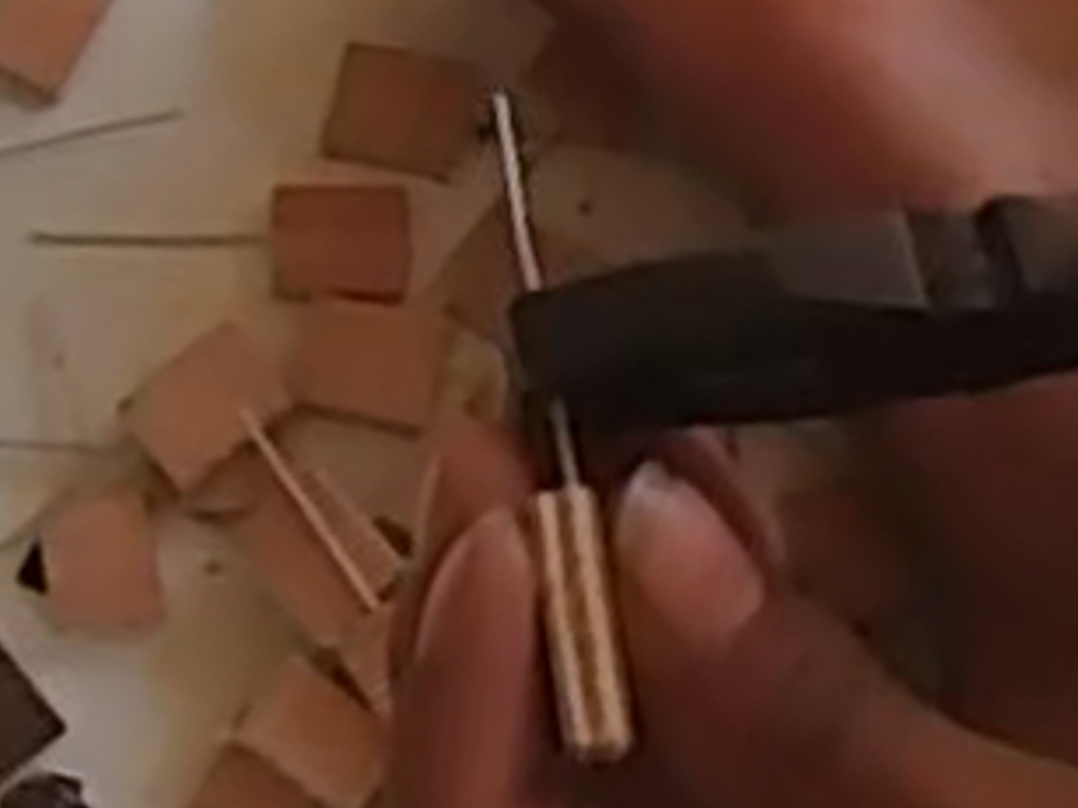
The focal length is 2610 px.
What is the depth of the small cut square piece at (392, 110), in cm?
45.9
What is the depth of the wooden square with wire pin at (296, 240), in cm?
45.5
